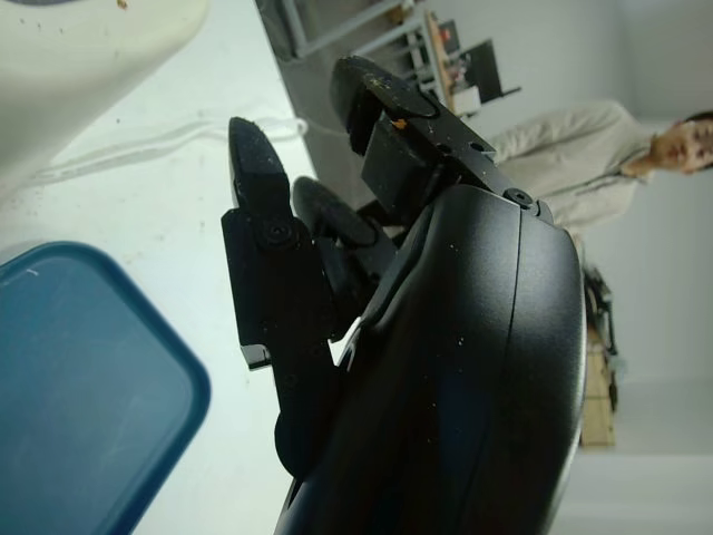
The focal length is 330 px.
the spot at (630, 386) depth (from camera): 2888 millimeters
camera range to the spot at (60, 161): 219 millimeters
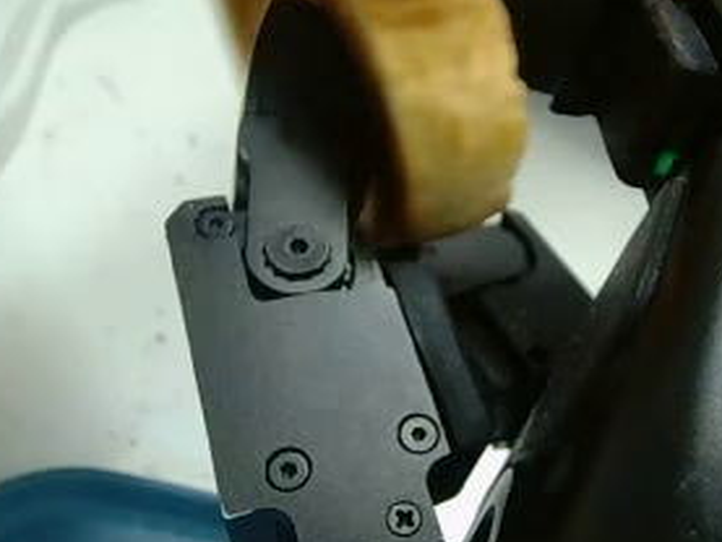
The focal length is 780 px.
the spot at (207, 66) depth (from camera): 322 millimeters
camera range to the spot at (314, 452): 71 millimeters
